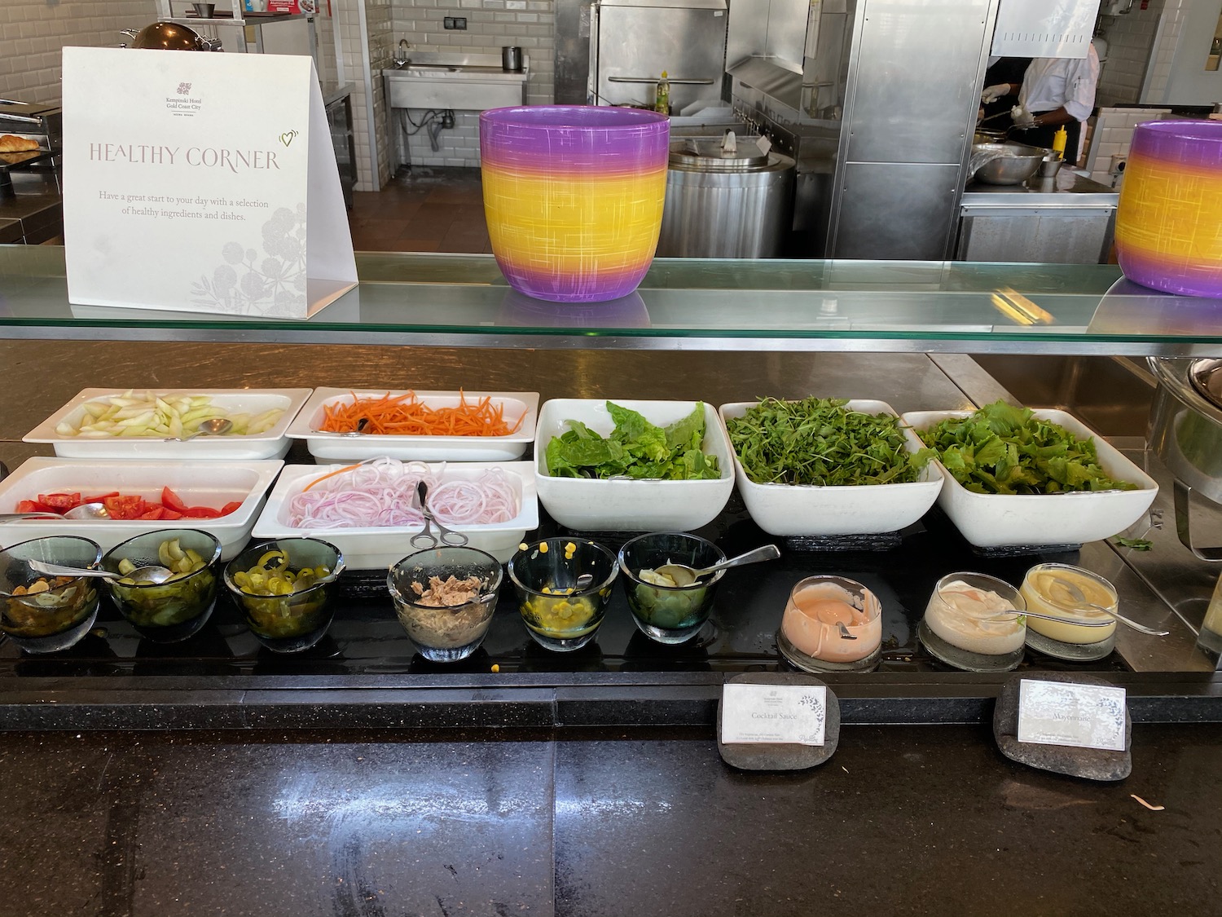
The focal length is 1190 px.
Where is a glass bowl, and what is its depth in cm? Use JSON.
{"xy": [173, 594], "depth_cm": 119.5}
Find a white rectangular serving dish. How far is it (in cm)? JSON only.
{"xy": [178, 450], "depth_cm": 139.2}
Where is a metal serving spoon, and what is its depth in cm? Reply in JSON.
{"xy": [103, 574], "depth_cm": 119.1}
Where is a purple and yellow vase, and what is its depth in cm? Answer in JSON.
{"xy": [574, 196], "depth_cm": 107.1}
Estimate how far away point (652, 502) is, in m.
1.32
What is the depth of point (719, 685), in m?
1.22
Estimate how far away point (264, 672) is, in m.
1.21
